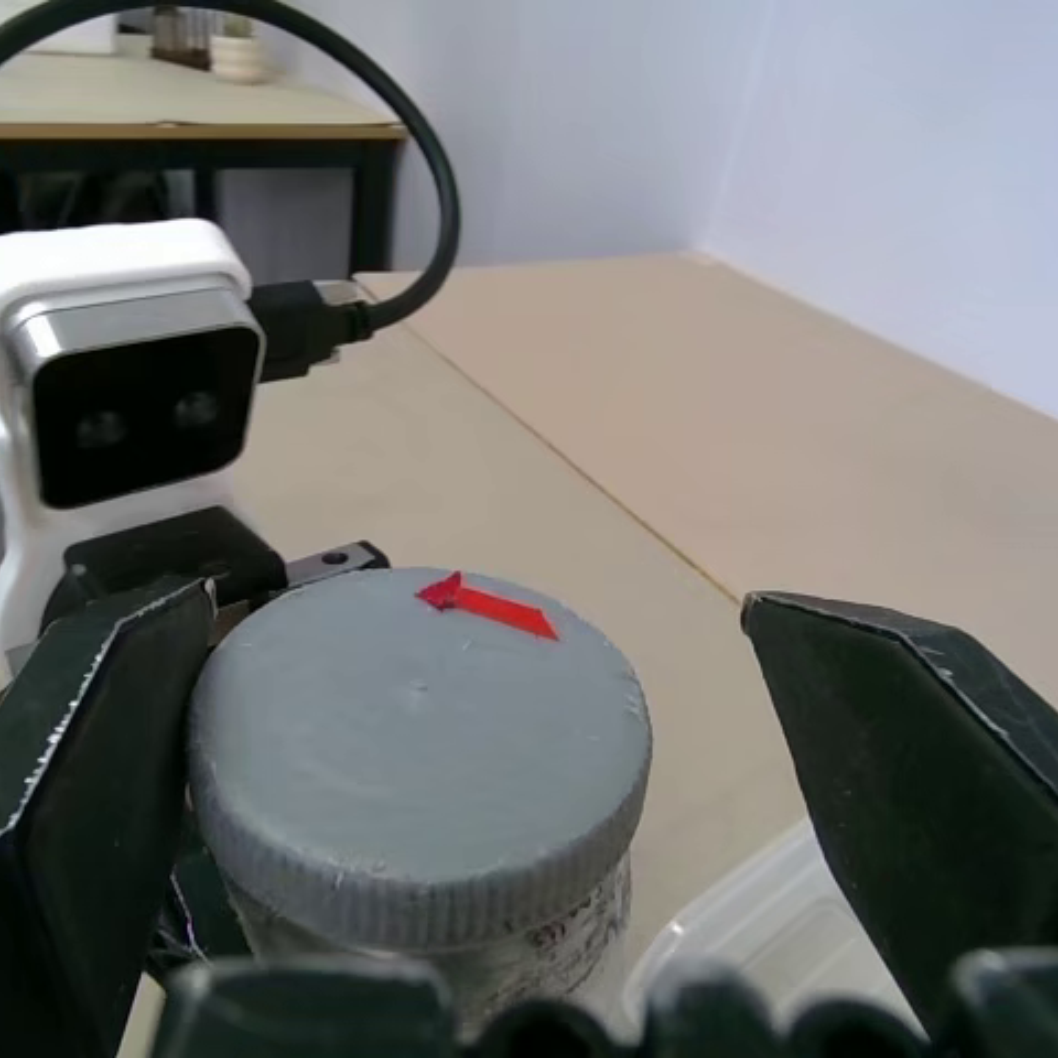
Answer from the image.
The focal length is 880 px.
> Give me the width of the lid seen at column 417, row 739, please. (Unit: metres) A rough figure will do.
The true width of the lid seen at column 417, row 739 is 0.05 m.
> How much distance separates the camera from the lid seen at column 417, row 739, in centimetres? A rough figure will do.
The camera is separated from the lid seen at column 417, row 739 by 8 cm.
